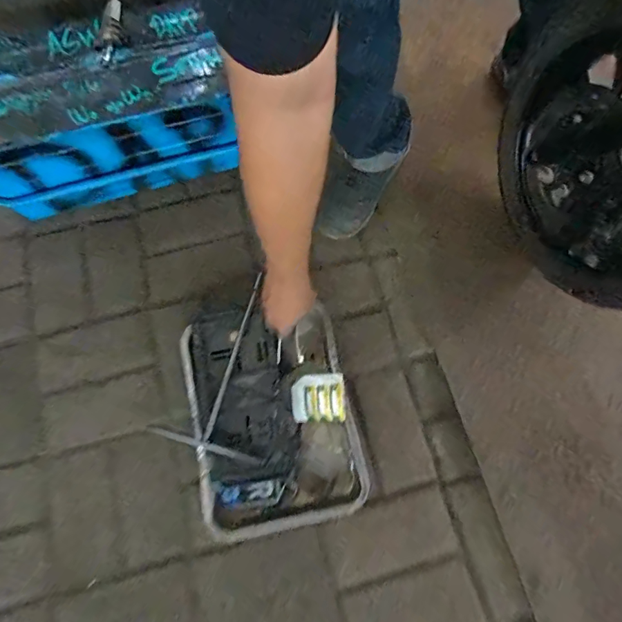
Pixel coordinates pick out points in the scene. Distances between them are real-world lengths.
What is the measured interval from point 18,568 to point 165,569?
8.95 inches

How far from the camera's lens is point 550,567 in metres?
0.616

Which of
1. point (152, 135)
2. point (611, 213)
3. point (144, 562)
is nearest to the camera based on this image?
point (611, 213)

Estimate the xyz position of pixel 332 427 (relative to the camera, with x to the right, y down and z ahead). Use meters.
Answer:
(0.036, 0.198, 0.689)

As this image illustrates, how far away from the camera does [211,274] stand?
2.520 ft

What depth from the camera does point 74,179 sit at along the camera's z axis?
74.7cm

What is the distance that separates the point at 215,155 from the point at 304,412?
51.1cm

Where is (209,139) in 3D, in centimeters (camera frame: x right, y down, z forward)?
(-18.8, -31.6, 74.8)

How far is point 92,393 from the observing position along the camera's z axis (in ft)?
2.297

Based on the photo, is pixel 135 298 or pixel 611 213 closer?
pixel 611 213

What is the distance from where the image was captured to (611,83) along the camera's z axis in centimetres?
55.9

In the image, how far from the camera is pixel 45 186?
74.7cm

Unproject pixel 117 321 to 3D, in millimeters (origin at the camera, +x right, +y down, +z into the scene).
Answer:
(-360, 20, 755)

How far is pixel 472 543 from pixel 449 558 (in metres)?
0.045

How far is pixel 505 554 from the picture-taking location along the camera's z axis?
0.623 m

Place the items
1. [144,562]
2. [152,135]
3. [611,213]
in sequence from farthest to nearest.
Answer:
[152,135]
[144,562]
[611,213]

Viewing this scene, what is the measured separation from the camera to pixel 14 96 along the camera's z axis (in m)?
0.635

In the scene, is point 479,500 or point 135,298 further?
point 135,298

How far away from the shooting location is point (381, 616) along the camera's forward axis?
2.090 ft

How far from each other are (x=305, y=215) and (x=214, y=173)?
488 millimetres

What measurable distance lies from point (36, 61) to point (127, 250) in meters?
0.336

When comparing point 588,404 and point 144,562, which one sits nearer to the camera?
point 144,562

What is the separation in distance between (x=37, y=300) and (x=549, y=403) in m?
0.964
